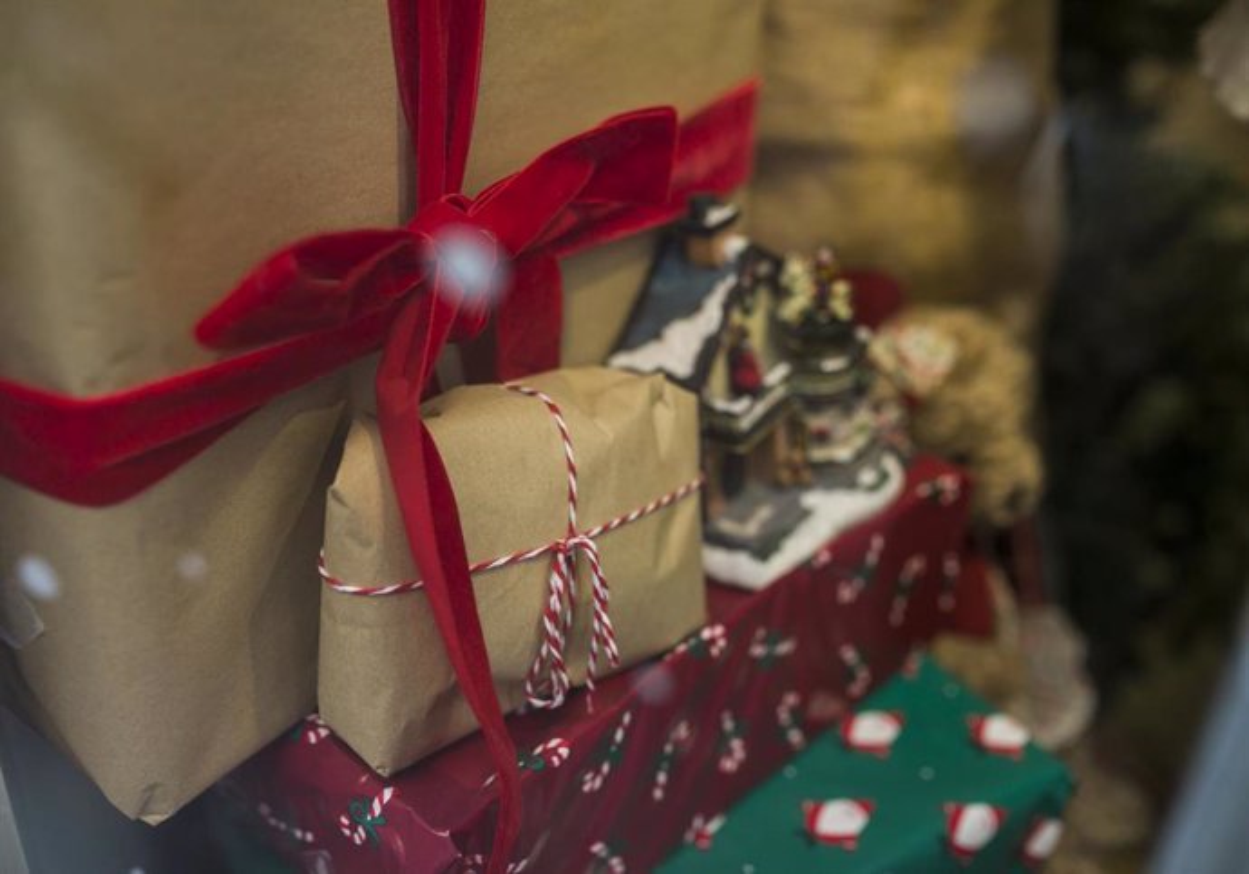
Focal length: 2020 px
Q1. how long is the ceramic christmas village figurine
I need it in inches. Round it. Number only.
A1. 7

